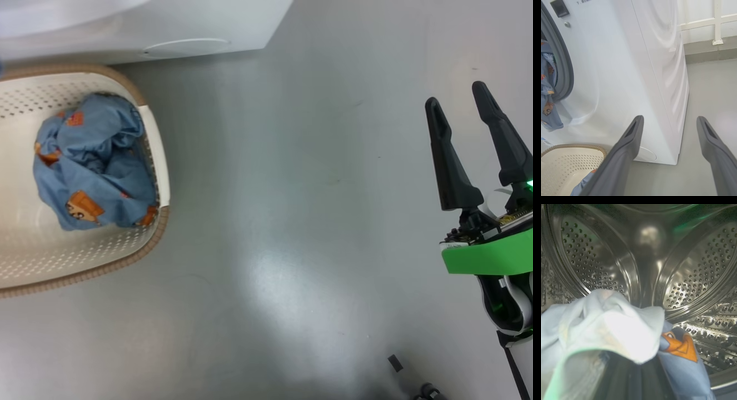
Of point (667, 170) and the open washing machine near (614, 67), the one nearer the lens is the open washing machine near (614, 67).
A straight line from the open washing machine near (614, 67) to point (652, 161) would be 31.7 centimetres long.
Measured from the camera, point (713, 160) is 6.9 centimetres away.
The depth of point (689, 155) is 41.8 centimetres.
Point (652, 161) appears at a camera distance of 41.1 centimetres.
